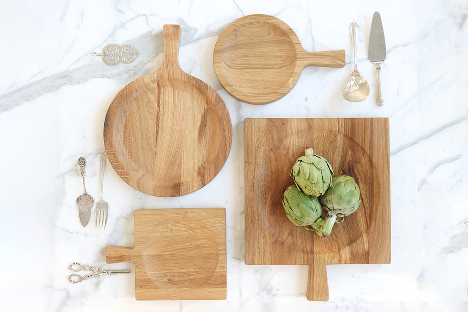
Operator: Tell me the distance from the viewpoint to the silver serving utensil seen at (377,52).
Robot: 112.4 cm
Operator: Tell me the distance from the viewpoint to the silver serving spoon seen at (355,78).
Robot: 111.5 cm
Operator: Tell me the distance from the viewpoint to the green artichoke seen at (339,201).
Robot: 99.6 cm
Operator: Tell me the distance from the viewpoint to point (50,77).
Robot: 115.7 cm
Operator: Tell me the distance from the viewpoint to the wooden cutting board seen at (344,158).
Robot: 109.8 cm
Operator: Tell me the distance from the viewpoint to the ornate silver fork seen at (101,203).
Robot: 114.1 cm
